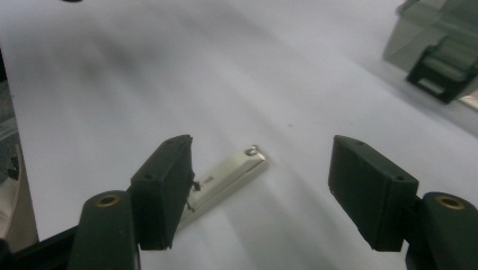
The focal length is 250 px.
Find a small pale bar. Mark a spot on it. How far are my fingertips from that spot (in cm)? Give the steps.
Where the fingertips would meet: at (258, 149), depth ≈ 11.2 cm
Small pale bar: at (226, 176), depth ≈ 11.8 cm
Forward = object depth - fingertip depth = 11.8 - 11.2 = 0.6 cm
Right of the fingertips ≈ -1.5 cm
Down from the fingertips ≈ 1.3 cm
Straight-line distance = √(forward² + right² + down²) = √(0.6² + (-1.5)² + 1.3²) = 2.1 cm
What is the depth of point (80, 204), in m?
0.130
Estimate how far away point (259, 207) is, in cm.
12.1
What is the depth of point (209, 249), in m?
0.113
